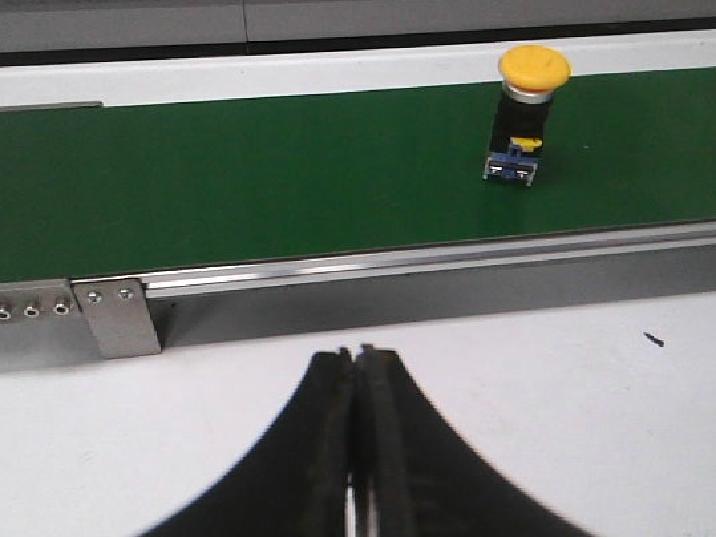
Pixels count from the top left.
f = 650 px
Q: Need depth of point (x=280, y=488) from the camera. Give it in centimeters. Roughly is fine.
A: Maybe 7 centimeters.
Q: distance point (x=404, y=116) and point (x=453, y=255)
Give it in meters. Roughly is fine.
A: Around 0.12 meters, point to point.
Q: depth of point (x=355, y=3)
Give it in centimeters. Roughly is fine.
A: Looks like 57 centimeters.
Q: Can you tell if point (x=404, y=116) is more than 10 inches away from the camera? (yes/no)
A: yes
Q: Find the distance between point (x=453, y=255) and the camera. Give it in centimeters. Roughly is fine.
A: Point (x=453, y=255) sits about 36 centimeters away.
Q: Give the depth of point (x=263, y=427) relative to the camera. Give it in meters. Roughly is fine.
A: 0.36 meters from the camera.
